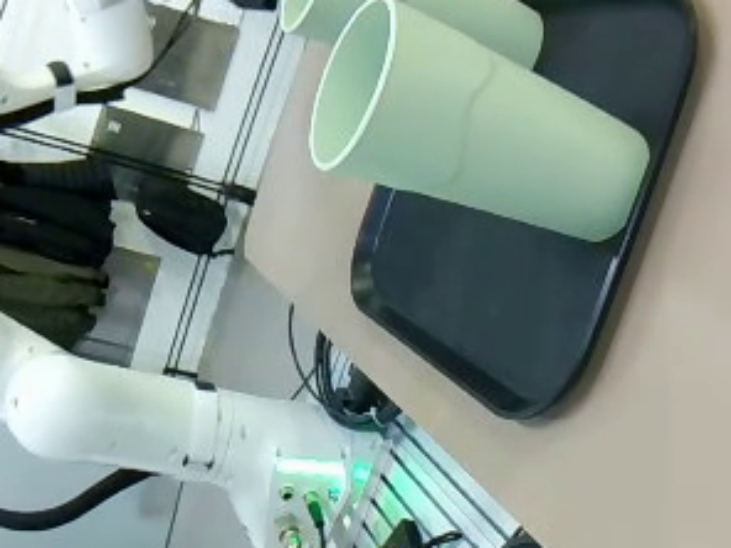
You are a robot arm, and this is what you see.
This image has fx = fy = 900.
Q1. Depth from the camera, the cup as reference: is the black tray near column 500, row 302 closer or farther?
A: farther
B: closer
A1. A

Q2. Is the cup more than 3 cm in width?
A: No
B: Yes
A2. B

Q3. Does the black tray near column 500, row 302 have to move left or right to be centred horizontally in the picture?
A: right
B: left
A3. B

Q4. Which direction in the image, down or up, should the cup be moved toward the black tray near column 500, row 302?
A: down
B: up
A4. A

